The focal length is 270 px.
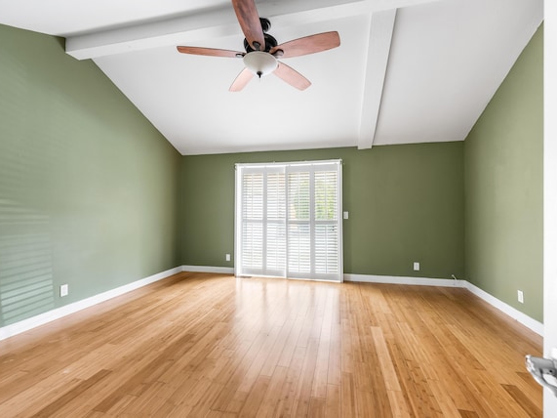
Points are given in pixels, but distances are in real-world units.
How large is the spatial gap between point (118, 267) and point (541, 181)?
5.04m

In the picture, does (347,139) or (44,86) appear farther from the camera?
(347,139)

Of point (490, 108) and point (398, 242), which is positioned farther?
point (398, 242)

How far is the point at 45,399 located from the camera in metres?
1.77

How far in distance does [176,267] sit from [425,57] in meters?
5.06

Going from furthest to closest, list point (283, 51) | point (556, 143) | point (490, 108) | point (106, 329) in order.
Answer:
point (490, 108), point (106, 329), point (283, 51), point (556, 143)

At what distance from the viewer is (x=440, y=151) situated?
438 cm

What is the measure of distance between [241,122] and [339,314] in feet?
10.3

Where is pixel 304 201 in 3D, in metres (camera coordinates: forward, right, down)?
(4.90, 0.48, -0.13)

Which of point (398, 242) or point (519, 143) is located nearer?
point (519, 143)

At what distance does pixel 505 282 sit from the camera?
3126mm

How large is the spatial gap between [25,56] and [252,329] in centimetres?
358

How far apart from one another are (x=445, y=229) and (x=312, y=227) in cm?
213

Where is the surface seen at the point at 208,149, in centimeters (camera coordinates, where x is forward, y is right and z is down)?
(524, -133, -113)

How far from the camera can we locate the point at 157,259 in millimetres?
4747

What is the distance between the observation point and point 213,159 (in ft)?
17.5

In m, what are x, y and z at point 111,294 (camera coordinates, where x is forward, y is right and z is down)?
(3.78, -2.28, 1.17)

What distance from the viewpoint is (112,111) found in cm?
382

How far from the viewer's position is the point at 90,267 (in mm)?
3496

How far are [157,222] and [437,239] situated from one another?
4.67m

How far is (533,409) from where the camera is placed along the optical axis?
162 cm

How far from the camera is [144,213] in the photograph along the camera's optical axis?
4.46 meters

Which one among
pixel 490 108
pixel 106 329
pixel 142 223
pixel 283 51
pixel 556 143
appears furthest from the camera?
pixel 142 223
